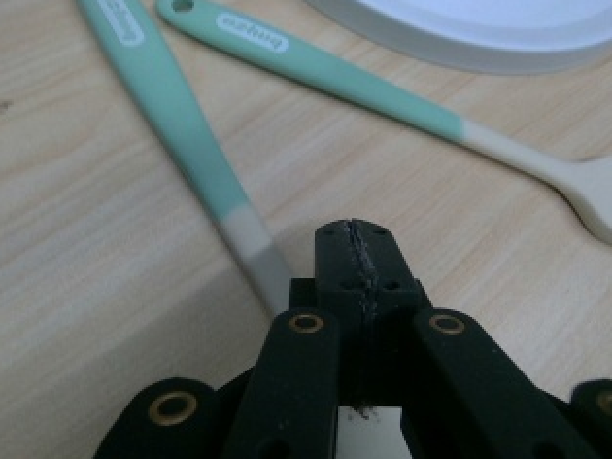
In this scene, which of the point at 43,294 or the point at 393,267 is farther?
the point at 43,294

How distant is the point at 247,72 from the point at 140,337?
0.088 m

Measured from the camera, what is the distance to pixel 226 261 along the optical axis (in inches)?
4.66

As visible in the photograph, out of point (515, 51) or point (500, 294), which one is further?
point (515, 51)

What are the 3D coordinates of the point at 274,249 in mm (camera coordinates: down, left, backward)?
(6, 9, -120)

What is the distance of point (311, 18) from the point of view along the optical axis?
151 mm

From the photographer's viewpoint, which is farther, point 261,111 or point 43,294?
point 261,111

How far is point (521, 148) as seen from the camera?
140mm

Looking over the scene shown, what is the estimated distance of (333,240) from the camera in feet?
0.305

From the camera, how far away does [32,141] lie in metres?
0.121

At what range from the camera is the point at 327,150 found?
0.442 ft

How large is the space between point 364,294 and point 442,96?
0.102 m

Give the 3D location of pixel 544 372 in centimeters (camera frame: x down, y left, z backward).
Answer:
(4.2, -7.0, -12.2)

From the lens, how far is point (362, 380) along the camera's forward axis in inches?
3.09

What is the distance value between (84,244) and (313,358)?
8.1 centimetres

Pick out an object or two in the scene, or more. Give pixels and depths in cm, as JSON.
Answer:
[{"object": "brush", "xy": [484, 142], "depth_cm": 13.9}]

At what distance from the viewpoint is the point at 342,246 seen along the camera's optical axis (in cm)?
9.1

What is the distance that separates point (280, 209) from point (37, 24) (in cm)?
9.7
